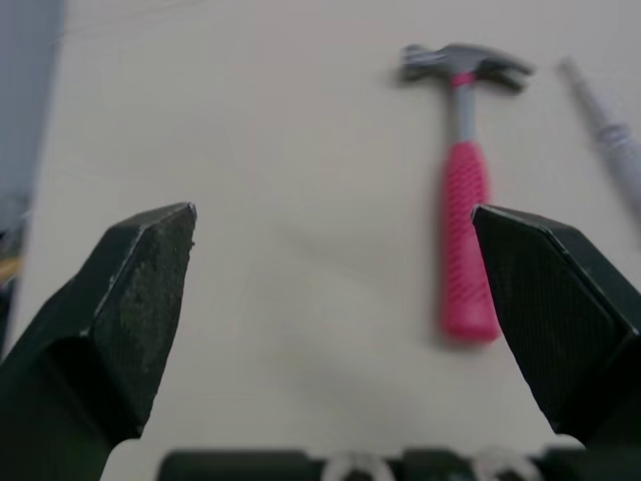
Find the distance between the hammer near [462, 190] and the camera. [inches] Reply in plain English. Relative to the camera, the hammer near [462, 190] sits at a depth of 7.4 in.
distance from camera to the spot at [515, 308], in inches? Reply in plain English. Measured from the camera, the spot at [515, 308] is 3.1 in away.
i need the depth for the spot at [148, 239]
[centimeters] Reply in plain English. From the lens, the spot at [148, 239] is about 7.0 cm away.
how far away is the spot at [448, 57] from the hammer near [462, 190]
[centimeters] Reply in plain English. The 3D distance between the hammer near [462, 190] and the spot at [448, 57] comes to 9.6 cm.
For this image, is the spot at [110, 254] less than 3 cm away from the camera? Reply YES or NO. NO
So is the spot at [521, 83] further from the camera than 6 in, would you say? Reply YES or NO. YES
